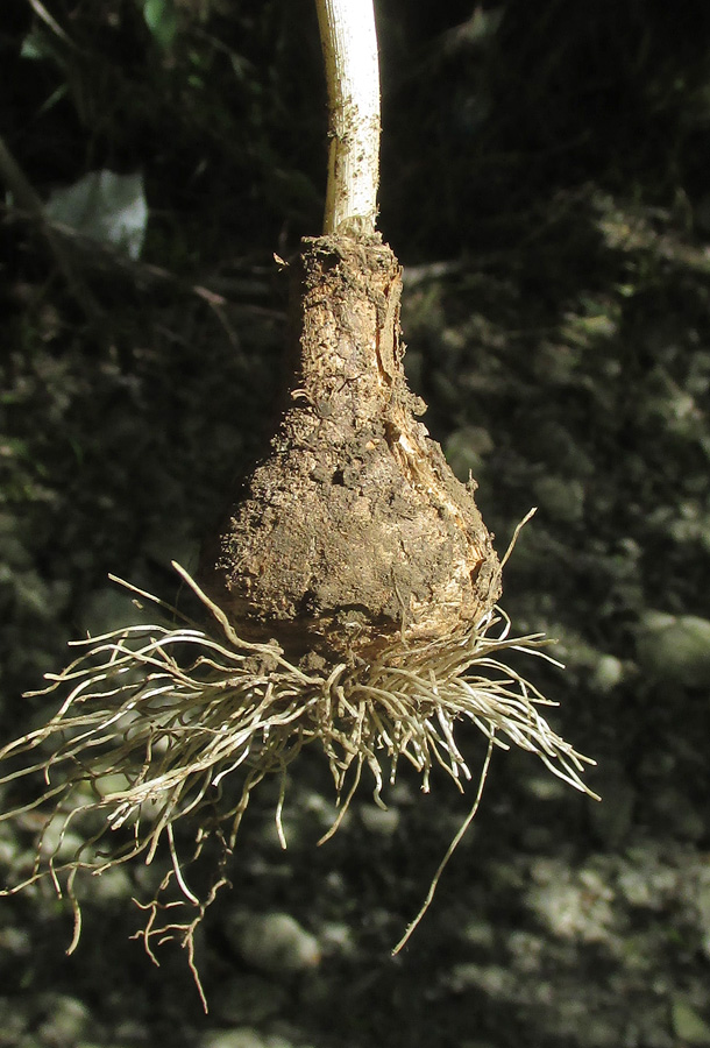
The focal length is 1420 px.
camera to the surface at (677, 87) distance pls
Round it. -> 62 cm
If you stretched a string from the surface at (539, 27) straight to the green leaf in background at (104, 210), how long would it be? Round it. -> 21 cm
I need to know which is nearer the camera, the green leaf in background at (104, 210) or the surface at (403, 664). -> the surface at (403, 664)
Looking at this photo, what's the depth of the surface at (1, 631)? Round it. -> 55 cm
